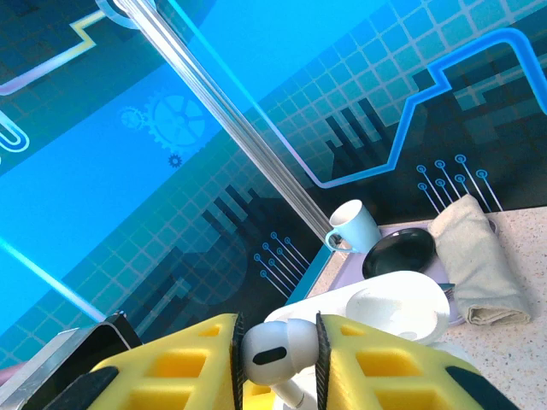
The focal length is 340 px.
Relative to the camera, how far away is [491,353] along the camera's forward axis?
422 mm

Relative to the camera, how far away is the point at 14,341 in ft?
1.781

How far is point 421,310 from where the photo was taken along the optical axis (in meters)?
0.094

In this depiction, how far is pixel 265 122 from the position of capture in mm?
791

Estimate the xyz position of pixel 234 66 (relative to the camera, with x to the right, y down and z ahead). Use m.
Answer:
(-0.087, -0.308, 0.720)

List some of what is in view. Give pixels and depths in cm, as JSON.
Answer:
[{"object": "white earbud", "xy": [272, 350], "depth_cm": 8.2}]

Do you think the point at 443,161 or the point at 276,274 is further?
the point at 276,274

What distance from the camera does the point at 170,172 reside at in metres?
0.731

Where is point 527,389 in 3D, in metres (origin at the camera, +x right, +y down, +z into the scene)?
(0.282, 0.202, 0.370)

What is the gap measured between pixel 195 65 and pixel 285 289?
1.906 feet

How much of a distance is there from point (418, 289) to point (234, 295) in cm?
71.0

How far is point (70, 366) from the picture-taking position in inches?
4.11

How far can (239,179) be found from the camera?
82.3 centimetres

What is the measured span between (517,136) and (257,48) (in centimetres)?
47.4

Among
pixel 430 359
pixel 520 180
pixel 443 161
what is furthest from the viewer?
pixel 443 161

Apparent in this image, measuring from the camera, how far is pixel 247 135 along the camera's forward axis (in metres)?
0.824

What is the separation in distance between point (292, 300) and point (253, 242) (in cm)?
17.4

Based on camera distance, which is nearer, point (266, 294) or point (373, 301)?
point (373, 301)
